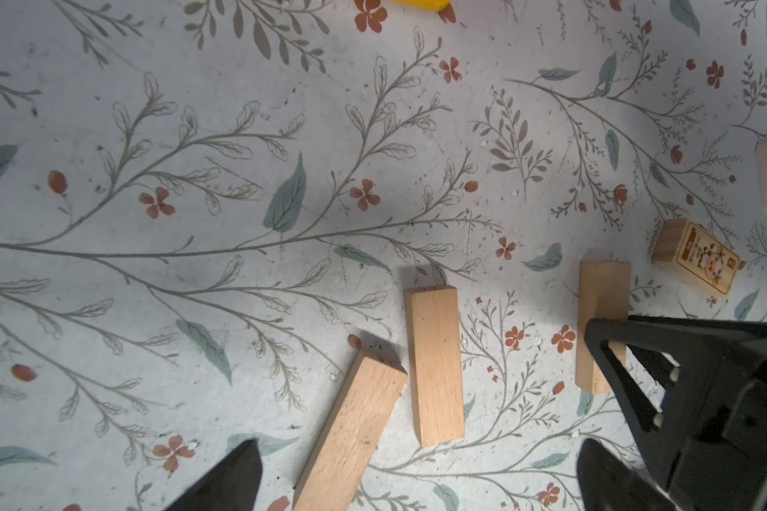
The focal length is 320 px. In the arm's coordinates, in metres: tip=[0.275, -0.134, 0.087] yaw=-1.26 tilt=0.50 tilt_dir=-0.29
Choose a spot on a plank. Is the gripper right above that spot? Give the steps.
Plank: pixel (375, 381)
Spot straight below the gripper: (376, 380)
Error right in the image ~ 0.000 m
Error up in the image ~ 0.000 m
Image right, in the arm's axes = (cos(yaw), sin(yaw)) = (cos(-1.26), sin(-1.26)) = (0.306, -0.952)
Image up, in the arm's axes = (-sin(yaw), cos(yaw)) = (0.952, 0.306)
Move = error right * image right + error up * image up = 0.000 * (0.306, -0.952) + 0.000 * (0.952, 0.306) = (0.000, 0.000) m
New position = tip + move = (0.275, -0.134) + (0.000, 0.000) = (0.275, -0.134) m
Distance to move = sqrt(0.000**2 + 0.000**2) = 0.000 m
Lined up (within 0.02 m)? 0.000 < 0.02, so yes
